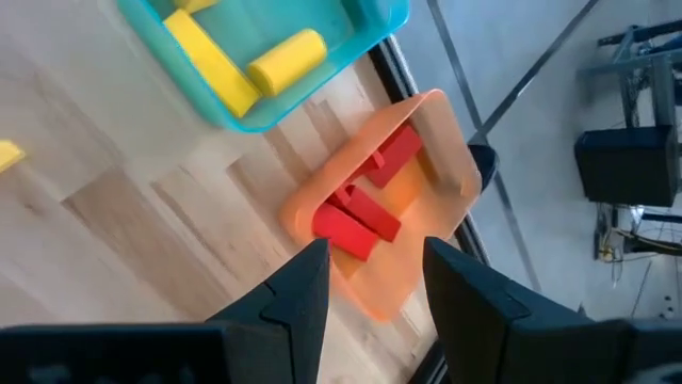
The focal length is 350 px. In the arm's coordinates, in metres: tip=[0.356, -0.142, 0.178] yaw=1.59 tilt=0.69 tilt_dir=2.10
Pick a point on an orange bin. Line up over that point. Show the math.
Orange bin: pixel (410, 203)
Going straight down, the gripper lands at: (214, 208)
Error right in the picture: about 0.217 m
Error up in the picture: about -0.004 m
Picture right, in the arm's axes = (cos(yaw), sin(yaw)) = (cos(1.59), sin(1.59)) = (-0.019, 1.000)
Picture up, in the arm's axes = (-sin(yaw), cos(yaw)) = (-1.000, -0.019)
Move = error right * picture right + error up * picture up = 0.217 * (-0.019, 1.000) + (-0.004) * (-1.000, -0.019) = (0.000, 0.217) m
Goal = tip + move = (0.356, -0.142) + (0.000, 0.217) = (0.356, 0.075) m
Distance to move = sqrt(0.000^2 + 0.217^2) = 0.217 m
Lined up to begin with (within 0.02 m)? 0.217 >= 0.02, so no
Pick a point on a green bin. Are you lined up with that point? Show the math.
Green bin: pixel (266, 53)
Going straight down, the gripper lands at: (214, 208)
Error right in the picture: about 0.031 m
Error up in the picture: about 0.115 m
Picture right, in the arm's axes = (cos(yaw), sin(yaw)) = (cos(1.59), sin(1.59)) = (-0.019, 1.000)
Picture up, in the arm's axes = (-sin(yaw), cos(yaw)) = (-1.000, -0.019)
Move = error right * picture right + error up * picture up = 0.031 * (-0.019, 1.000) + 0.115 * (-1.000, -0.019) = (-0.116, 0.029) m
Goal = tip + move = (0.356, -0.142) + (-0.116, 0.029) = (0.240, -0.113) m
Distance to move = sqrt((-0.116)^2 + 0.029^2) = 0.120 m
Lined up (within 0.02 m)? 0.120 >= 0.02, so no
